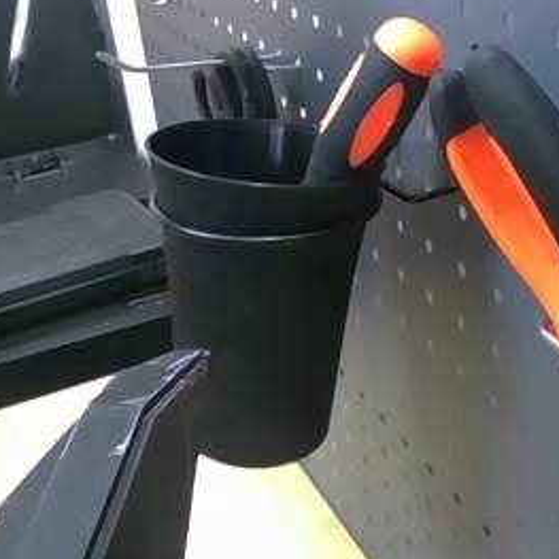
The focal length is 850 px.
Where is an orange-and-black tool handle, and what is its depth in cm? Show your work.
Location: (381, 94)
Endpoints: (332, 182), (420, 24)
Size in pixels = √((420 - 332)² + (182 - 24)²) = 181 px
Actual size ≈ 5.6 cm
Depth = focal length · actual size / size in pixels = 850 · 5.6 / 181 = 26.3 cm
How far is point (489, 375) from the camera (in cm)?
33.4
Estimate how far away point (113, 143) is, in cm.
143.8
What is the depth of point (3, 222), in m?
1.16
